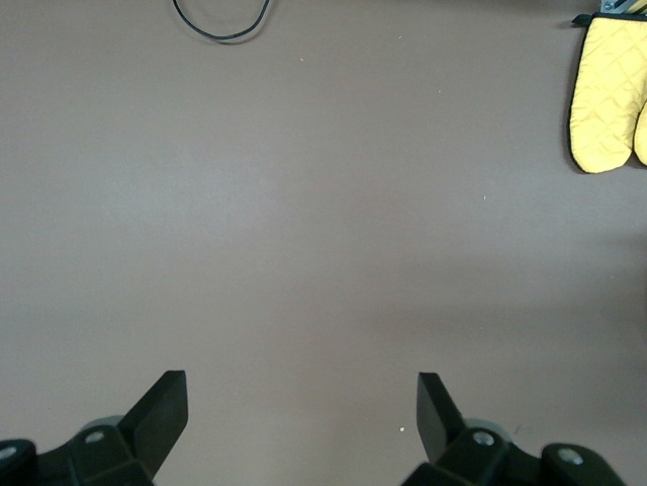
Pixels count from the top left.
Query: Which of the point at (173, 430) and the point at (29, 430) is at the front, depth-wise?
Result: the point at (173, 430)
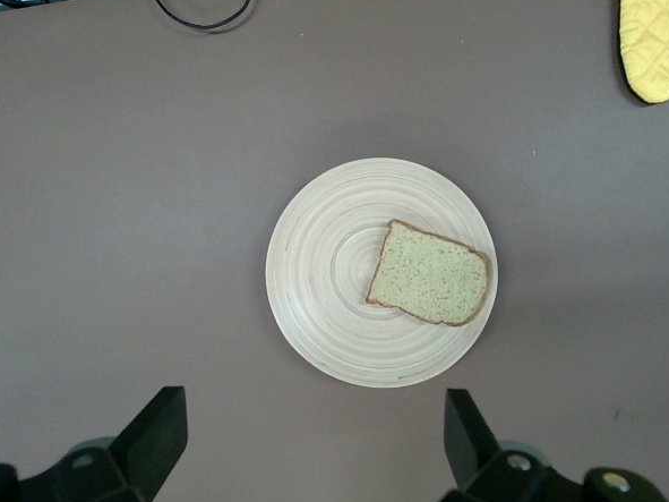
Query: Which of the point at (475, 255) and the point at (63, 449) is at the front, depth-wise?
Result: the point at (475, 255)
